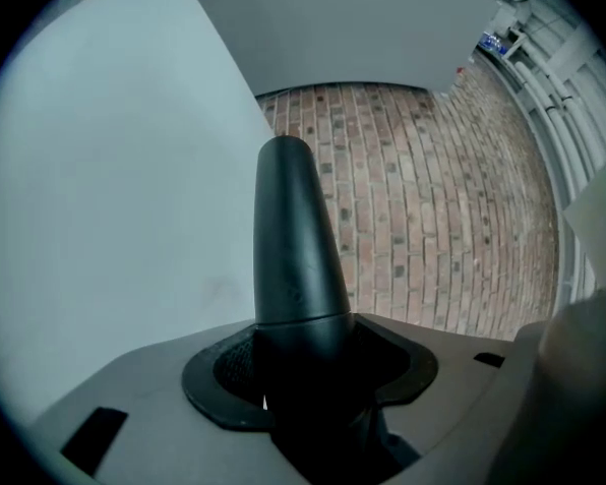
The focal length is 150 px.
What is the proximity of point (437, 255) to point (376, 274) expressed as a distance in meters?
0.23

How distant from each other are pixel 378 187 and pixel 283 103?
1.826 feet

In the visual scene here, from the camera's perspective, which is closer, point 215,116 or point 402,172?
point 215,116

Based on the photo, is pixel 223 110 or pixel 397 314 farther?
pixel 397 314

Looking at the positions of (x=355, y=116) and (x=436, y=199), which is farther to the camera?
(x=355, y=116)

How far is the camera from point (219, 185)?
0.22m

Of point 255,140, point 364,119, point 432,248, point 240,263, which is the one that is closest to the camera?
point 240,263

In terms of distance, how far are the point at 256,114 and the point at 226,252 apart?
1.162 feet

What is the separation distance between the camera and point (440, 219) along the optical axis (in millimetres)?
417

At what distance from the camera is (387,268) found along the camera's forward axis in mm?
449

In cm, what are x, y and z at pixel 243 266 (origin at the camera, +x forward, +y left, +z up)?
(29.6, 11.9, -4.9)

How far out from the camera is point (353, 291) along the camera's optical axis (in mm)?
466

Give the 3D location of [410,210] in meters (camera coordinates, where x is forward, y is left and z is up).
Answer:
(0.441, -0.353, 0.105)

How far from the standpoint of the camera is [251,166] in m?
0.32

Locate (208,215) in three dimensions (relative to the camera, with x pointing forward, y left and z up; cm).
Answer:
(20.5, 13.8, 4.0)

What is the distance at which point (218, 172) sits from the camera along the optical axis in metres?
0.22

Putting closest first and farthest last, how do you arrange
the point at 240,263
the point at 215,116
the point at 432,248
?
the point at 215,116 < the point at 240,263 < the point at 432,248

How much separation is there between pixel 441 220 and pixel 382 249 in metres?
0.25

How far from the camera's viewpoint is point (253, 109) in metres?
0.30

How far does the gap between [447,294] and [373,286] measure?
289 mm

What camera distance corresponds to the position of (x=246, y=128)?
284mm

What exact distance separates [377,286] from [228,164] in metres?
0.51

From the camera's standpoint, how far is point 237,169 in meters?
0.27
